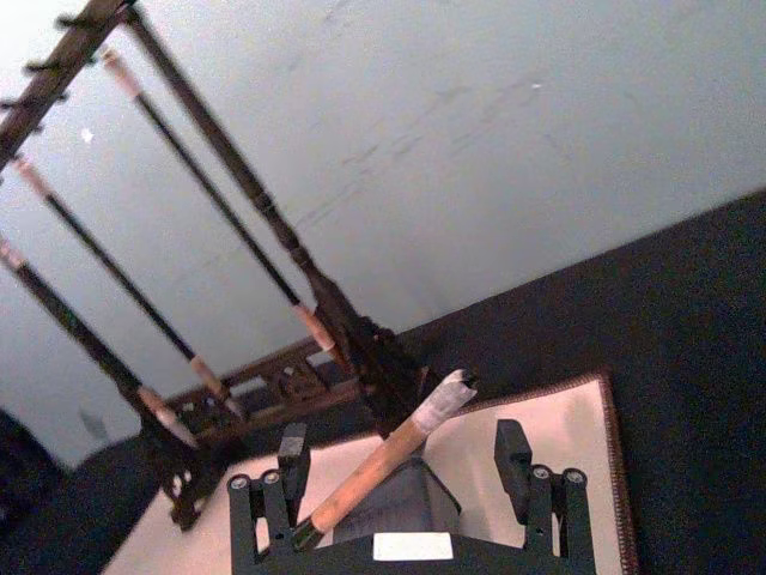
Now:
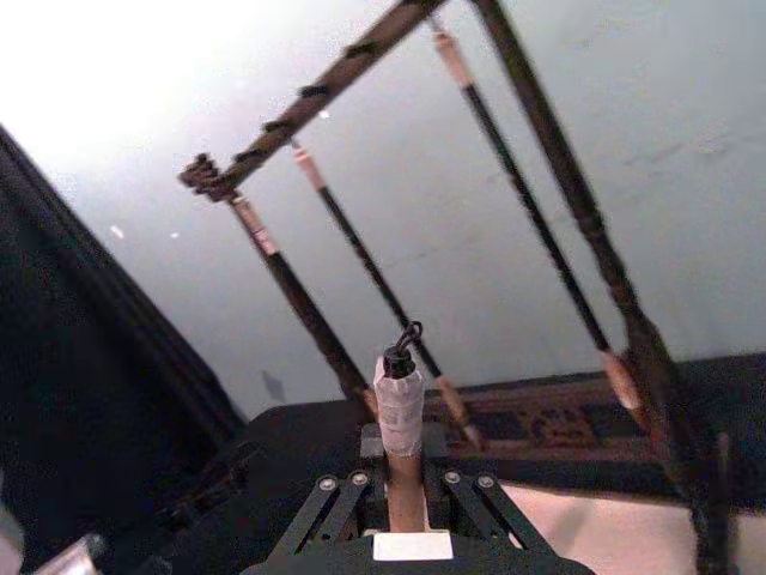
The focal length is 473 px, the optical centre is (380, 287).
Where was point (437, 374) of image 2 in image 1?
[191, 356]
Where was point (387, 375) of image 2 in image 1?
moved
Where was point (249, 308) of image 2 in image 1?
[50, 344]
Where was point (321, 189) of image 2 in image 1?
[49, 200]
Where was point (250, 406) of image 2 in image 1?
[73, 453]
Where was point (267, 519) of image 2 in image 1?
[74, 556]
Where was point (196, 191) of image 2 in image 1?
out of view
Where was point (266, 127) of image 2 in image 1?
out of view
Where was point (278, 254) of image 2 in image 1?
[25, 267]
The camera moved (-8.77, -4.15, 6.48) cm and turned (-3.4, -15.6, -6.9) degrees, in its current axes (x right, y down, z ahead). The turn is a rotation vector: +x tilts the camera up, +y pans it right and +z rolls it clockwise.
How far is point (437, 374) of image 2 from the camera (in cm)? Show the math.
Match in image 1: (191, 356)
Lens distortion: small
With the camera's turn undone = (191, 356) rotated by (3.4, 15.6, 6.9) degrees = (325, 310)
Parallax in x = 325 - 437 = -112 px
Pixels from centre = 325 - 380 = -55 px
Depth = (focal length * move right - pixels from centre * move ahead) / parallax = (473 * (-8.77) - (-55) * 6.48) / (-112) = (-4148.21 - (-356.4)) / (-112) = -3791.81 / (-112) = 33.9 cm
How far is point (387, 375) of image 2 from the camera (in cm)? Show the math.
Match in image 1: it moved, so can't triangulate
Depth by eye ~ 13.4 cm
